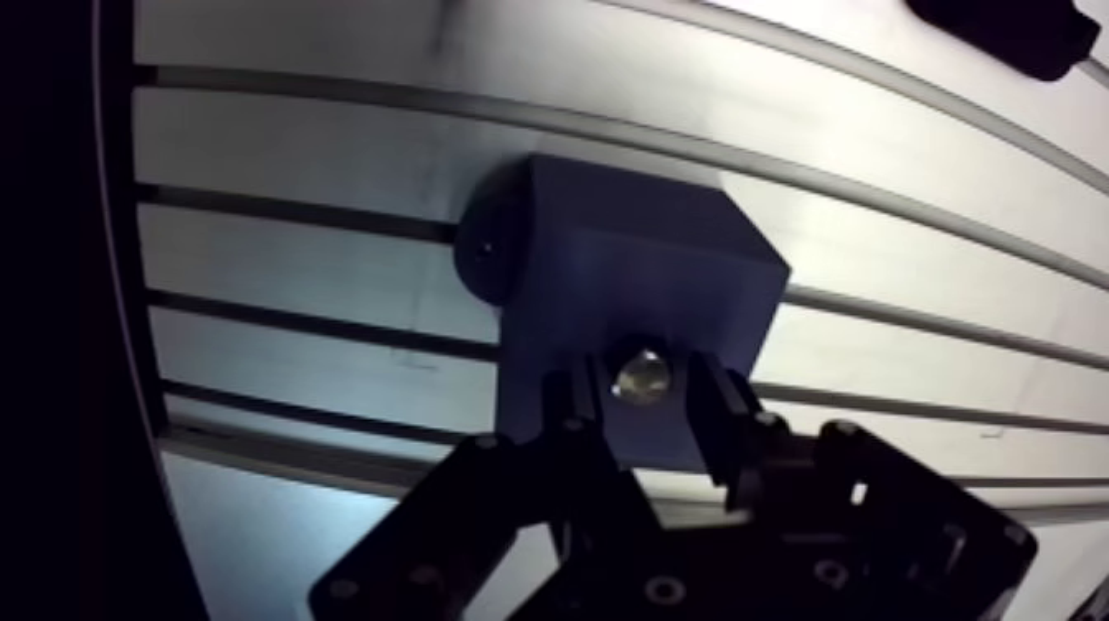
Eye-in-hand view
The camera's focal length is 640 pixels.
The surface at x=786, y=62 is 0.0 cm above the tabletop.
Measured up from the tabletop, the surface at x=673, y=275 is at 7.3 cm.
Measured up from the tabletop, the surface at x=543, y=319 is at 7.4 cm.
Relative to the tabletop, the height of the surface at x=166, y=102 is 0.0 cm.
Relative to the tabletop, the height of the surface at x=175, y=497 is 1.5 cm.
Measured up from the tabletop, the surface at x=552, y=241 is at 7.3 cm.
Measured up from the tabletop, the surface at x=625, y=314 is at 7.3 cm.
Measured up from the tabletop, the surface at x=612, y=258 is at 7.3 cm.
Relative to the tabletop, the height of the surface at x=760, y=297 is 7.3 cm.
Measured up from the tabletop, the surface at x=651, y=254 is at 7.3 cm.
